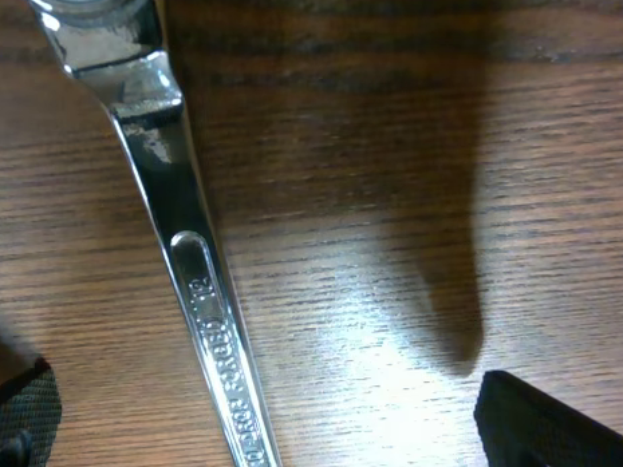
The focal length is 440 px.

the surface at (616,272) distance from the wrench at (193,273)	87 mm.
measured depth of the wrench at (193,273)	79 mm.
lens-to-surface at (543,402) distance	80 mm.
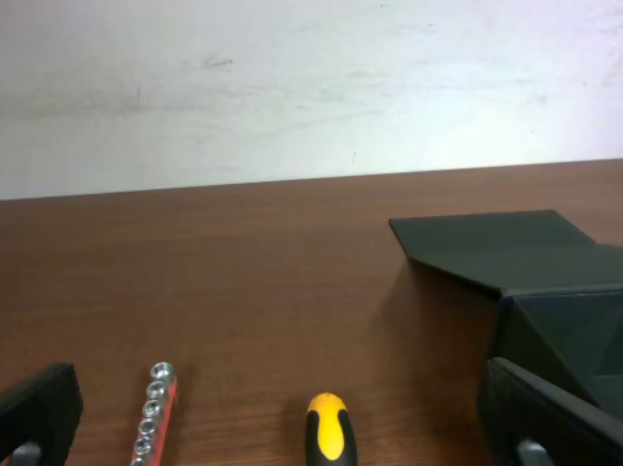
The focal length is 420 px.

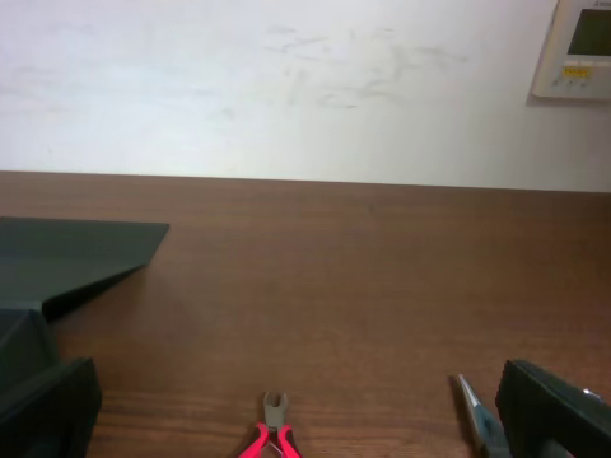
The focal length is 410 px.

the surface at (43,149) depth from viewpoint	581 mm.
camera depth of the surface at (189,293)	383 mm.
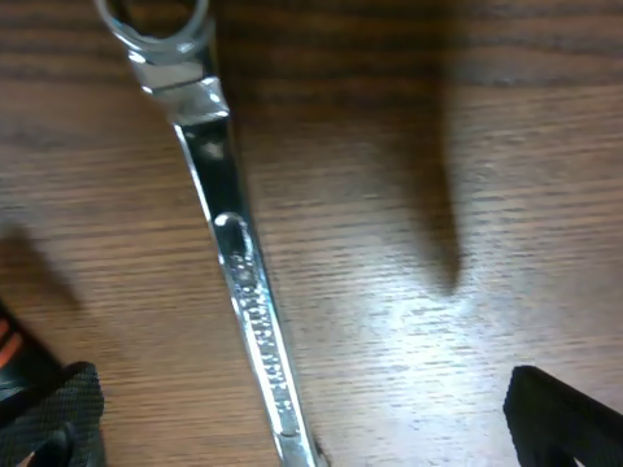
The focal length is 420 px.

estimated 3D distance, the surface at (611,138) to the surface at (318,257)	71 mm.
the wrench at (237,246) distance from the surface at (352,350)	47 mm.
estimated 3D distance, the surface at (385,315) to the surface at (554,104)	64 mm.
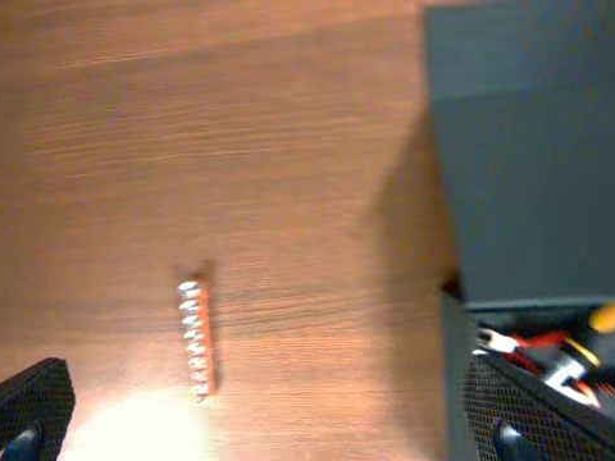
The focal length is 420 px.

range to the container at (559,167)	332 mm.
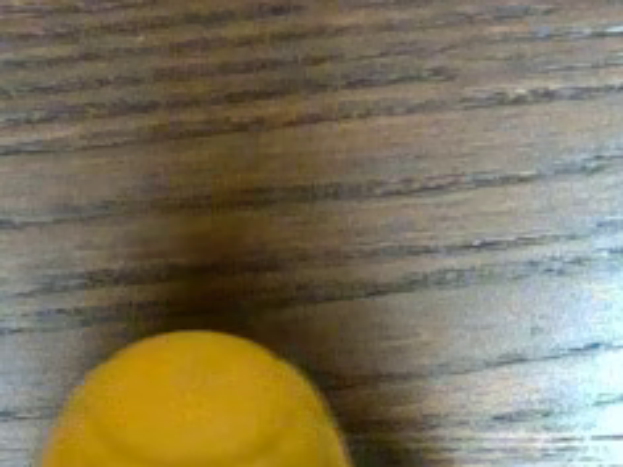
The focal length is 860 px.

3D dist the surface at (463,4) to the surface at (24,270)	45 mm.
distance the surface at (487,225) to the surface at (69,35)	40 mm.
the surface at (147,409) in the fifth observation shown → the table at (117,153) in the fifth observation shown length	259 mm.
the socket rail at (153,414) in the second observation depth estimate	250 mm.
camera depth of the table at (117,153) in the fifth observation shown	392 mm.
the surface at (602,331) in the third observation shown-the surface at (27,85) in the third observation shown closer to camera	The surface at (602,331) in the third observation shown.
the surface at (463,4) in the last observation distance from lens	71 mm.
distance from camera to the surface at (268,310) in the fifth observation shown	391 mm.
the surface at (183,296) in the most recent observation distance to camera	80 mm.
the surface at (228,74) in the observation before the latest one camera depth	380 mm.
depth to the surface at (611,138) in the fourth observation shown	94 mm.
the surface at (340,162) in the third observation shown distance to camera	607 mm.
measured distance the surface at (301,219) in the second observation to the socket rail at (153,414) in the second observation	302 mm.
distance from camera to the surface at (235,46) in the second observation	517 mm.
